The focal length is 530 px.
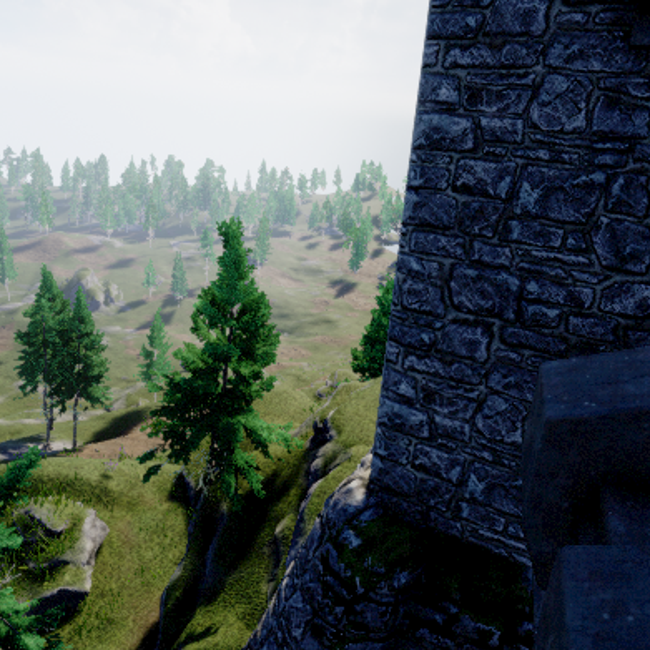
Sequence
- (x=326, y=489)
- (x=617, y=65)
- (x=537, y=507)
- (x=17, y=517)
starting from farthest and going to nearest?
(x=17, y=517), (x=326, y=489), (x=617, y=65), (x=537, y=507)

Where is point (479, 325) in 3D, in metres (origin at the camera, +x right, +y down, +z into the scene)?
(2.48, -0.05, 8.65)

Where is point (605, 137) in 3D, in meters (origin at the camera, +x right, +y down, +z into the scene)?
(3.85, -2.60, 7.11)

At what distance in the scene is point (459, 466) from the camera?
957 centimetres

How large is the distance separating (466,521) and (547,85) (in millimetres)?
7266

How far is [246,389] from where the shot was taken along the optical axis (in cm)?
1829

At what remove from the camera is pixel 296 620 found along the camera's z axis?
10867 millimetres

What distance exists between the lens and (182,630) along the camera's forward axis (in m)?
15.4

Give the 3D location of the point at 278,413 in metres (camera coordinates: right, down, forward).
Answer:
(-2.20, 3.95, 25.53)

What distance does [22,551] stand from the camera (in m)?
18.3

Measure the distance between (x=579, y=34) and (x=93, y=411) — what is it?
59720mm

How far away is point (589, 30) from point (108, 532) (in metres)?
21.7

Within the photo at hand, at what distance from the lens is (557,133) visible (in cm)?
733

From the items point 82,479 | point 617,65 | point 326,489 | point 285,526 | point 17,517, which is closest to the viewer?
point 617,65

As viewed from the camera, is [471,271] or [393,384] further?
[393,384]

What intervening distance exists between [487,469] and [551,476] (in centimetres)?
439

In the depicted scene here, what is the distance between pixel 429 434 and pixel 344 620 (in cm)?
372

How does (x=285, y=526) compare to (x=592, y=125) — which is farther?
(x=285, y=526)

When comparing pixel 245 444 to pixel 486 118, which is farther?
pixel 245 444

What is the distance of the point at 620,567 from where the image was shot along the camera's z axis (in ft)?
10.5

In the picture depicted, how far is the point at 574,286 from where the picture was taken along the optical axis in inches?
311

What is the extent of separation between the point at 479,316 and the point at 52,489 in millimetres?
19392

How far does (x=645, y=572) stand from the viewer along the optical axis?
313cm
